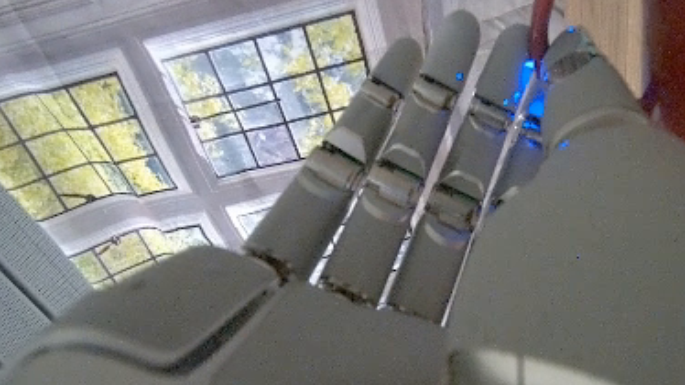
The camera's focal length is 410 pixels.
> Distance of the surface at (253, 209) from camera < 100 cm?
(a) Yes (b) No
(a) Yes
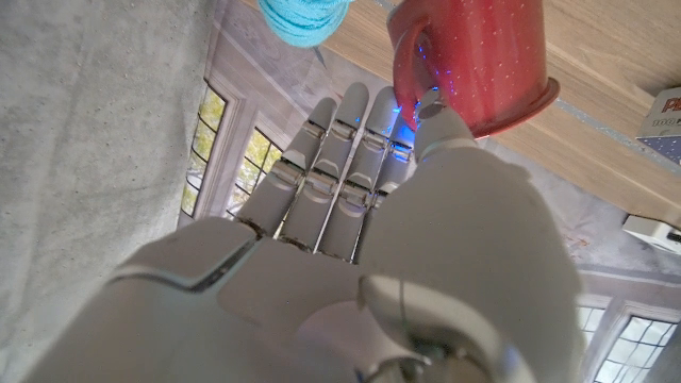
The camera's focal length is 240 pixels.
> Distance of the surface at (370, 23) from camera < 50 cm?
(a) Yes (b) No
(a) Yes
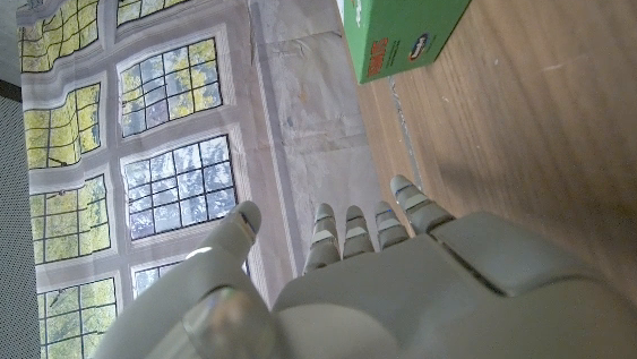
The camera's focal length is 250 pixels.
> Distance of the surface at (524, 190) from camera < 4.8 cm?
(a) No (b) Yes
(a) No
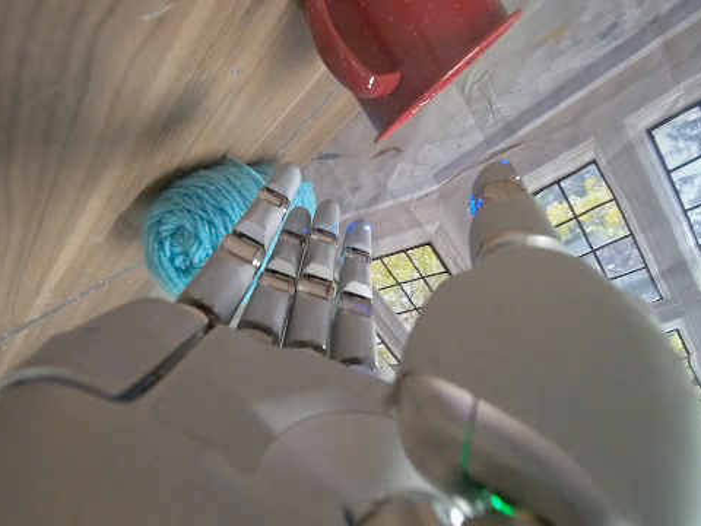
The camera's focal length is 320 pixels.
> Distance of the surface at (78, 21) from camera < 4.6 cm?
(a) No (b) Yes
(a) No
